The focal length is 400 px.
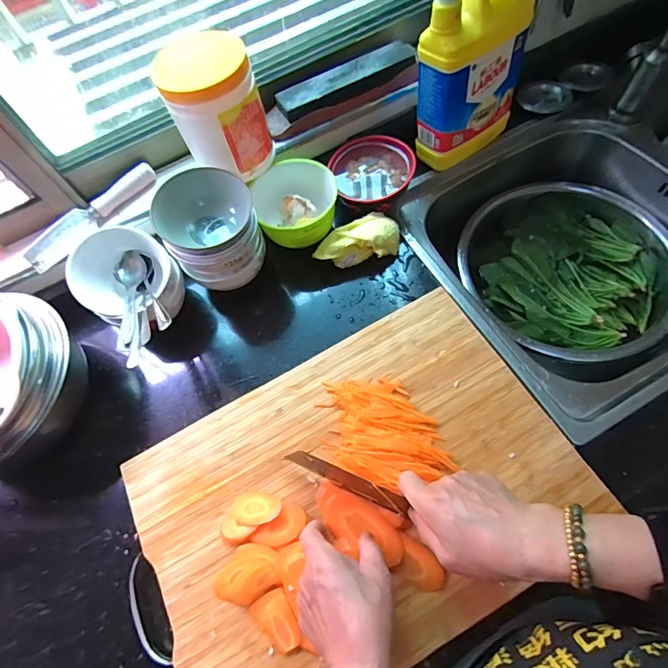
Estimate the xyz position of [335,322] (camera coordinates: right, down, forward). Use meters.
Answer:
(0.002, -0.015, 0.526)

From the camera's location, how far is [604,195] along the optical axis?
0.681 metres

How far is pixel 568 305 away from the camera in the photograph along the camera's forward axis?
2.078 feet

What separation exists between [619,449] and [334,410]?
0.310m

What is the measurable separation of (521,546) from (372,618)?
0.120m

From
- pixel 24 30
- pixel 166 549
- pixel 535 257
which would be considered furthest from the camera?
pixel 24 30

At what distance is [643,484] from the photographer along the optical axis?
1.356 feet

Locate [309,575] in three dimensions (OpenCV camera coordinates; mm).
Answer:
(-20, 196, 323)

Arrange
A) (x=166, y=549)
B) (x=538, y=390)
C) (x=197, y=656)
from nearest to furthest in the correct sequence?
1. (x=197, y=656)
2. (x=166, y=549)
3. (x=538, y=390)

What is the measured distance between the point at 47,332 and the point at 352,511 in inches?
15.51

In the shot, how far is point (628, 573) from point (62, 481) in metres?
0.570

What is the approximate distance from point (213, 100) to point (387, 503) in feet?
1.541

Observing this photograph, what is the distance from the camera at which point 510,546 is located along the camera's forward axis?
0.280 metres

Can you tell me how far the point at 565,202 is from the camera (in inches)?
28.16

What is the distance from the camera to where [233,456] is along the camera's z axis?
45.2 cm

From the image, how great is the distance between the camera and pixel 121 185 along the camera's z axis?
530mm

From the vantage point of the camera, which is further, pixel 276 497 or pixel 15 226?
pixel 15 226

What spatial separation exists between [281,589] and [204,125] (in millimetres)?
500

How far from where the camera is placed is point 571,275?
651mm

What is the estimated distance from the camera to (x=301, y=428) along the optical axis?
0.455 meters

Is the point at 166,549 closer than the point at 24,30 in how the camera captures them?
Yes

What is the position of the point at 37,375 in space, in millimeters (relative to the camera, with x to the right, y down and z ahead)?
(-310, 44, 418)

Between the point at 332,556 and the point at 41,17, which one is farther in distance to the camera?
the point at 41,17
